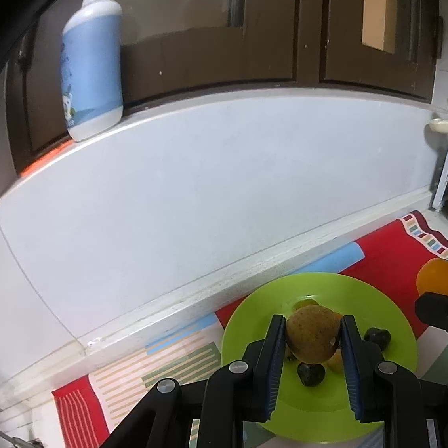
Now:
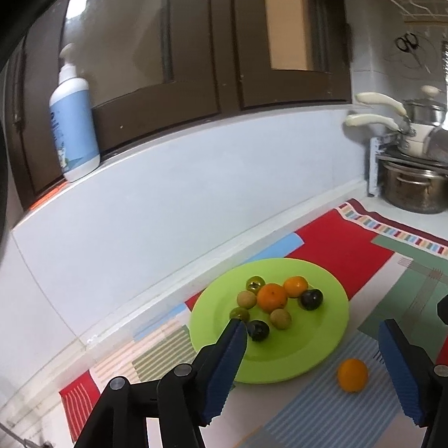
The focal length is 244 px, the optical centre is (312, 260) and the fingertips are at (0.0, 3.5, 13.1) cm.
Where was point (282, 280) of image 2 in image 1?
[338, 304]
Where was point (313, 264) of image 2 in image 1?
[373, 288]
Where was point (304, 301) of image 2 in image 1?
[369, 340]
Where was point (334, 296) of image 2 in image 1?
[399, 333]
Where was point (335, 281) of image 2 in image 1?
[400, 313]
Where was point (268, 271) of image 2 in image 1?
[322, 290]
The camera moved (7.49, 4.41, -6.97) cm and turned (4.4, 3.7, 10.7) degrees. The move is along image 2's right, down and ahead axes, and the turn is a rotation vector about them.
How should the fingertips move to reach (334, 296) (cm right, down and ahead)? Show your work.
Same point in image 1: (399, 333)
Lens distortion: too large to triangulate
Estimated depth ≈ 33.2 cm
Right of the camera = (x − centre x) × depth / focal length = (334 − 312) × 33.2 / 244 = 3.0 cm
Down from the camera = (y − centre y) × depth / focal length = (296 − 260) × 33.2 / 244 = 4.9 cm
Offset = (right, down, depth) − fingertips = (3.0, 4.9, 33.2) − (0.0, 3.5, 13.1) = (3.0, 1.4, 20.1) cm
Would closing now pinch that exact spot? no
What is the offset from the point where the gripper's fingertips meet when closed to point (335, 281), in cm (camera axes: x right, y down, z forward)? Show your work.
Same point in image 1: (400, 313)
Lens distortion: too large to triangulate
Estimated depth ≈ 35.1 cm
Right of the camera = (x − centre x) × depth / focal length = (335 − 312) × 35.1 / 244 = 3.3 cm
Down from the camera = (y − centre y) × depth / focal length = (281 − 260) × 35.1 / 244 = 3.0 cm
Offset = (right, down, depth) − fingertips = (3.3, 3.0, 35.1) − (0.0, 3.5, 13.1) = (3.3, -0.5, 22.0) cm
Would closing now pinch that exact spot? no
